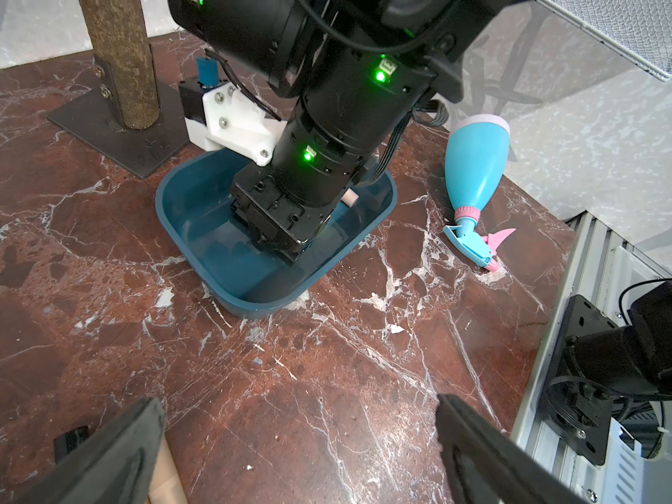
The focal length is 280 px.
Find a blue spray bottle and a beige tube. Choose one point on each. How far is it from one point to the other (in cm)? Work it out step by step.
Blue spray bottle: pixel (479, 137), depth ≈ 41.2 cm
Beige tube: pixel (165, 484), depth ≈ 19.8 cm
Difference across the image ≈ 47.3 cm
Depth difference = 41.2 − 19.8 = 21.4 cm
Straight-line distance = √(difference across the image² + depth difference²) = √(47.3² + 21.4²) = 51.9 cm
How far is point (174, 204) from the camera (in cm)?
27.9
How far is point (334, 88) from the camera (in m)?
0.14
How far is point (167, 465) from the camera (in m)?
0.20
